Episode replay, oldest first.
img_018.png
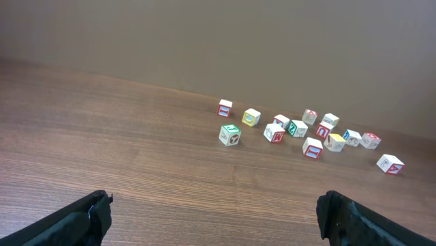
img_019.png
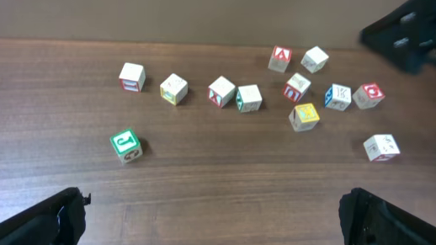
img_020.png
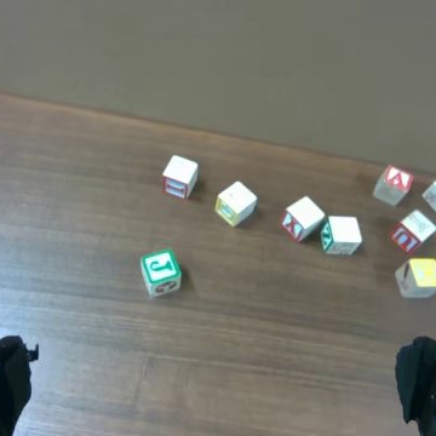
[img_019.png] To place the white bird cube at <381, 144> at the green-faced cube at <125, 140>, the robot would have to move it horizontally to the left in the image.
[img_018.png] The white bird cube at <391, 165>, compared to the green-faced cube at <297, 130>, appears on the right side in the image.
